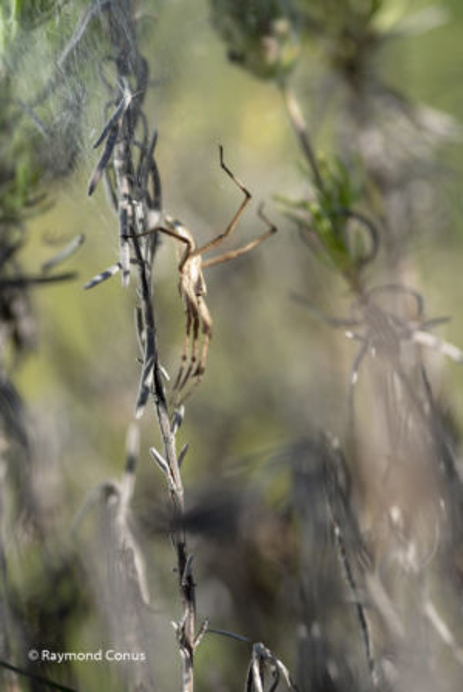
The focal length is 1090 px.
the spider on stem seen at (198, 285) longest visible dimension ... 0.030 m.
